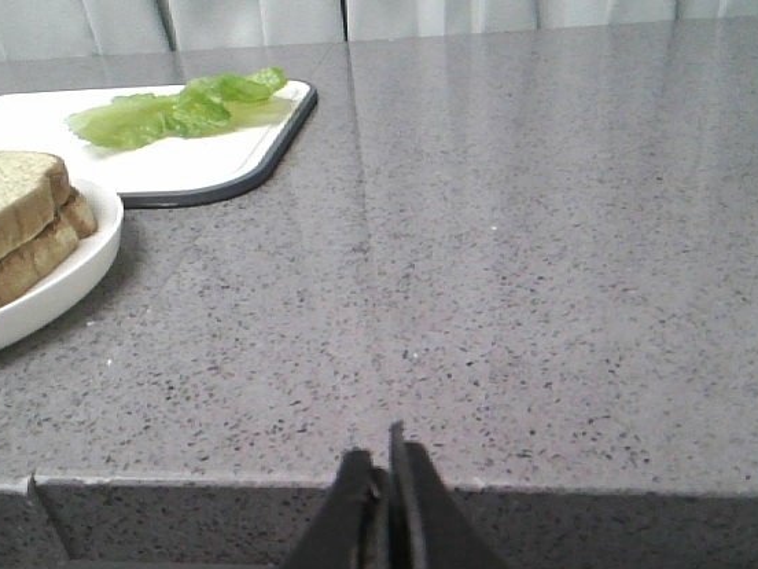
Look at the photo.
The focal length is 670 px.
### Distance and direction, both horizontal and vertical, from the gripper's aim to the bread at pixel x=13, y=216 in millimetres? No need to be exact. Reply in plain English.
The planar move that aligns the end effector with the bread at pixel x=13, y=216 is 157 mm left and 8 mm up.

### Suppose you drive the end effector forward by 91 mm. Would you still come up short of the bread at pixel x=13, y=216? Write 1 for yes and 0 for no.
1

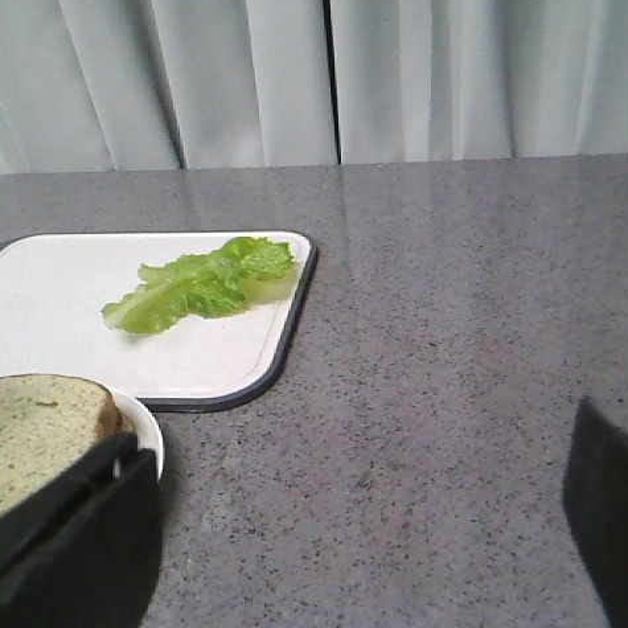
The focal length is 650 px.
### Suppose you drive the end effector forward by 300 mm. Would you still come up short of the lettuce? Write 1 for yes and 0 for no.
1

